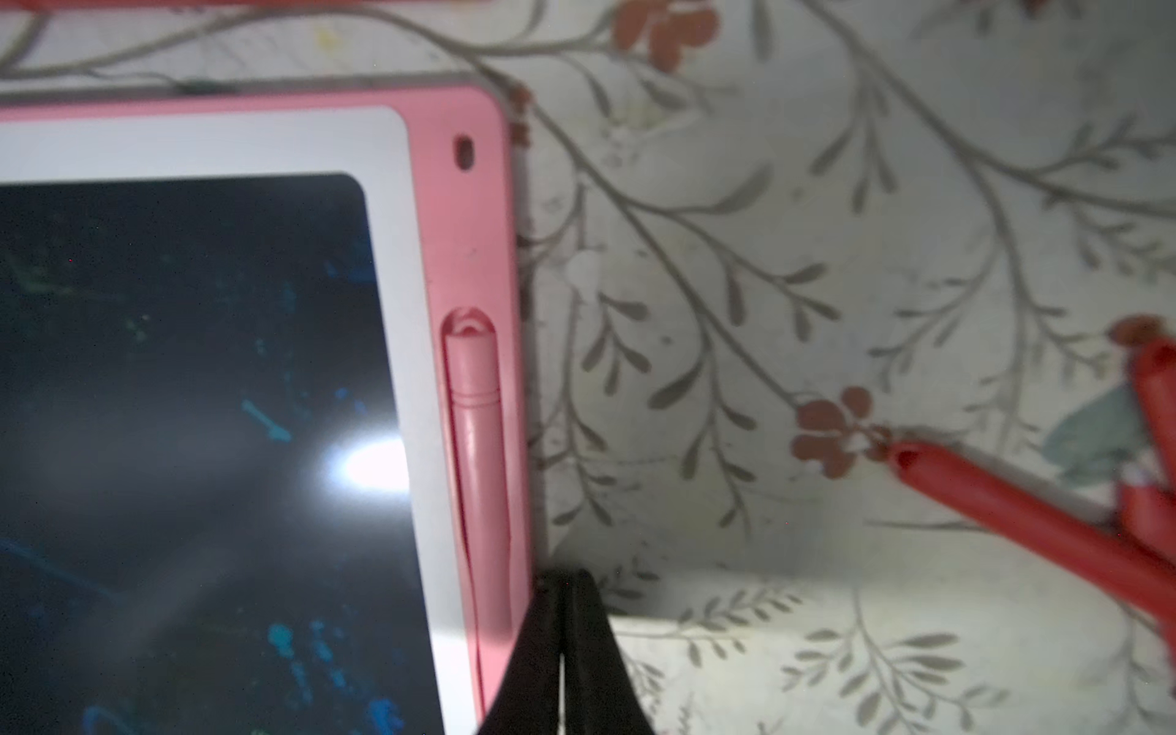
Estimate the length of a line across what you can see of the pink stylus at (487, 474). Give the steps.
Actual span ≈ 1.0 cm
Endpoints: (456, 478), (506, 473)
Span in the image = √((506 − 456)² + (478 − 473)²) = 50 px
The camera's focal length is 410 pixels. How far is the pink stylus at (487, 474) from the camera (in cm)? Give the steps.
Depth = focal length × actual span / span in the image = 410 × 1.0 / 50 = 8.2 cm
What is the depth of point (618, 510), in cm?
8.7
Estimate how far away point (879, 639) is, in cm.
9.3
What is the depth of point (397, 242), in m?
0.072
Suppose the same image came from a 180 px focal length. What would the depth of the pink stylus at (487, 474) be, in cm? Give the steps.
Depth = focal length × actual span / span in the image = 180 × 1.0 / 50 = 3.6 cm
